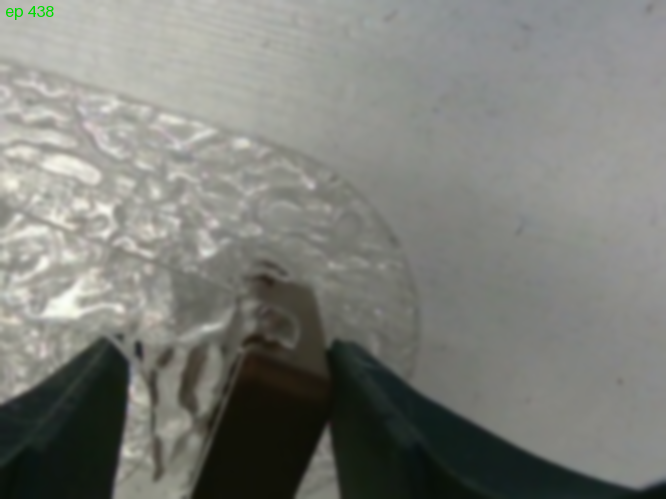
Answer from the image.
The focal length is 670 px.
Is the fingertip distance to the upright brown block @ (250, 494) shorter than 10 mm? No
